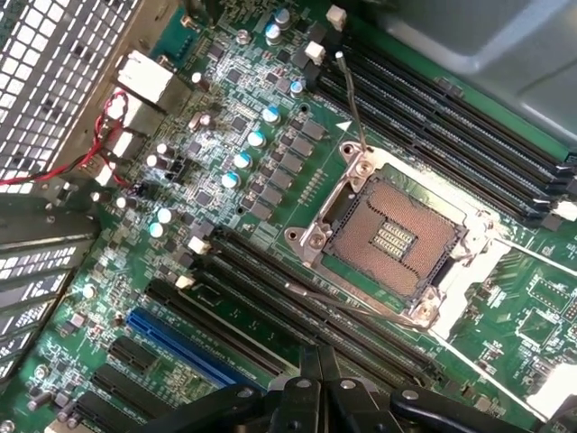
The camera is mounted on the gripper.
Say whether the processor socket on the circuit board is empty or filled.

Empty

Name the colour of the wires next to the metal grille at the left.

Red and black

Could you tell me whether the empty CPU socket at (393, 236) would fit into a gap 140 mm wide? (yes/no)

yes

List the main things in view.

Green motherboard, CPU socket, memory slots, expansion slots, capacitors, wires, metal case, black gripper

